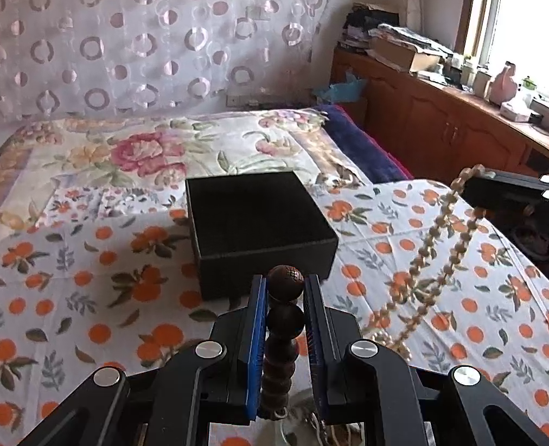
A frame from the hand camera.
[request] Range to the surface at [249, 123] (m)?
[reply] About 1.301 meters
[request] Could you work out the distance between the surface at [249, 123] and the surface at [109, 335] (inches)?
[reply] About 45.6 inches
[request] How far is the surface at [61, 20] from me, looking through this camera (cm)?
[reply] About 134.7 centimeters
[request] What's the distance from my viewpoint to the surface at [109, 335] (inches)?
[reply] About 10.1 inches
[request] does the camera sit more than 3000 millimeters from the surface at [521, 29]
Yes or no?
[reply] No
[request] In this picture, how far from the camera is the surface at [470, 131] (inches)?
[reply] About 50.7 inches
